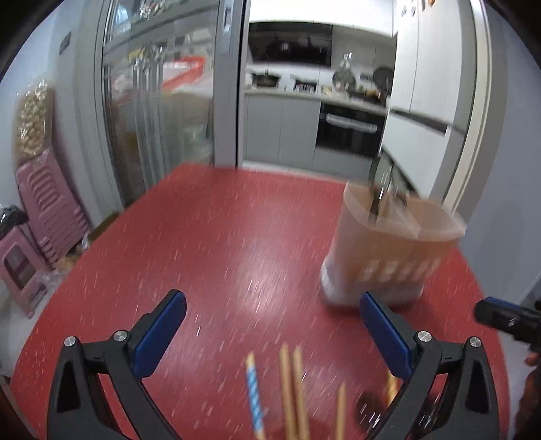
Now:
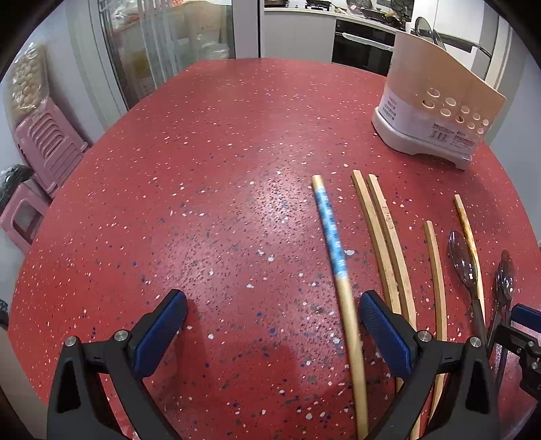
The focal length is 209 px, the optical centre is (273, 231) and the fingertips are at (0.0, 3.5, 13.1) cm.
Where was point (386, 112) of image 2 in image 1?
[329, 275]
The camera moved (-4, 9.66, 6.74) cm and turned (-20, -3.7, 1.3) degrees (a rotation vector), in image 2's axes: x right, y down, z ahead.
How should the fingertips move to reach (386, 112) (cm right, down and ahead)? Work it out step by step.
In image 1: (329, 275)
Lens distortion: too large to triangulate
Estimated depth ≈ 17.8 cm
Right of the camera ≈ 12.5 cm
Down from the camera ≈ -13.1 cm
Offset = (right, down, depth) - fingertips = (12.5, -13.1, 17.8) - (0.0, 3.5, 13.1) = (12.5, -16.6, 4.7) cm
Between the fingers? no
